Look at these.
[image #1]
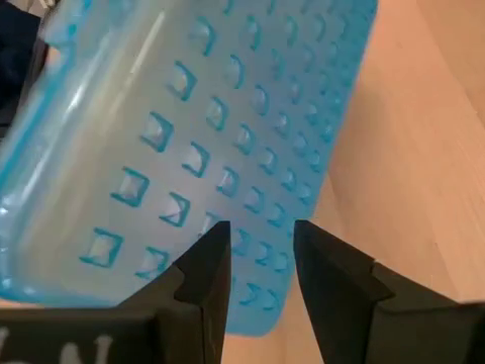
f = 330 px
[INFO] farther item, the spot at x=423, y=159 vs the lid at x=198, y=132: the spot at x=423, y=159
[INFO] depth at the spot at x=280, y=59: 13.7 centimeters
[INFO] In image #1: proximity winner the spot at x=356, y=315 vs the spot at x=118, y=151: the spot at x=356, y=315
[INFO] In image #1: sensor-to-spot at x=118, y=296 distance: 10.0 centimeters
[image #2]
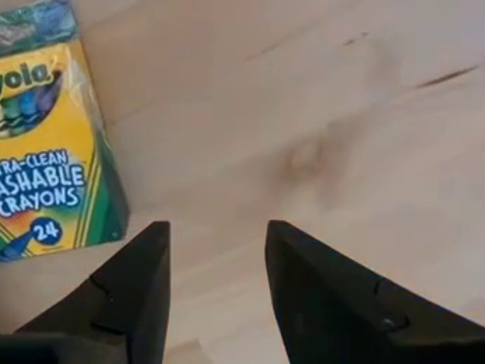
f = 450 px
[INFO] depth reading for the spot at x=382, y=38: 22.6 centimeters
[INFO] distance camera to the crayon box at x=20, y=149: 18.7 centimeters
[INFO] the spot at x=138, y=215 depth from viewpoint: 24.0 centimeters
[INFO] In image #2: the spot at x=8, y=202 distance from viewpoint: 19.6 centimeters
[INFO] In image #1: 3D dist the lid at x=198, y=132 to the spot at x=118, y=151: 2.9 centimeters
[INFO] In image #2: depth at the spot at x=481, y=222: 27.2 centimeters
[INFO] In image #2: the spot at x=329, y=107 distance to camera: 23.5 centimeters
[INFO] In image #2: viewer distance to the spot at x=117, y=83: 21.4 centimeters
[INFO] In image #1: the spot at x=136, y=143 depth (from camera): 9.8 centimeters
